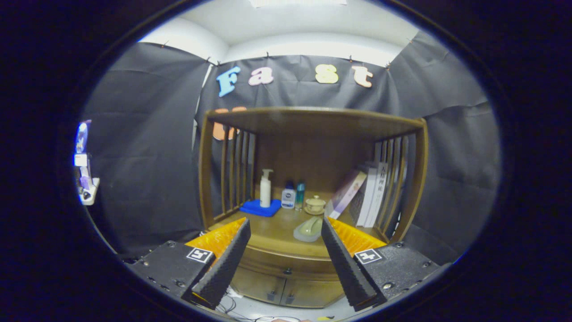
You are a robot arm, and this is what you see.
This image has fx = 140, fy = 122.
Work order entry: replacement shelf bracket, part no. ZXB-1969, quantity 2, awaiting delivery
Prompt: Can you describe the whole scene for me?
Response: A wooden shelf unit with slatted sides stands against dark hanging sheets, with colourful letters fixed above it. On the shelf are a white pump bottle, some smaller bottles, a small lidded pot and some book-like items leaning to the right. My two gripper fingers, with orange parts and black-and-white markers, reach in from the bottom of the view.

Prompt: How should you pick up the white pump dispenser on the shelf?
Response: Grip its body upright, avoiding the pump

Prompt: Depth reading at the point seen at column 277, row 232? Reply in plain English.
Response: Somewhere near 40.2 cm.

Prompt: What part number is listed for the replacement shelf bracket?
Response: ZXB-1969

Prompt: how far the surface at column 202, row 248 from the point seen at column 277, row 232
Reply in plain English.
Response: Roughly 37.9 cm.

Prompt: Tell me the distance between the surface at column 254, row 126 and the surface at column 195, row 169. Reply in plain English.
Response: I'd say 95.3 cm.

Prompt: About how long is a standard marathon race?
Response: About 42.2 kilometres

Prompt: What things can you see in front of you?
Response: Wooden shelf, bottles, blue cloth-like item, small lidded pot, upright books or binders, colourful letters, dark curtains

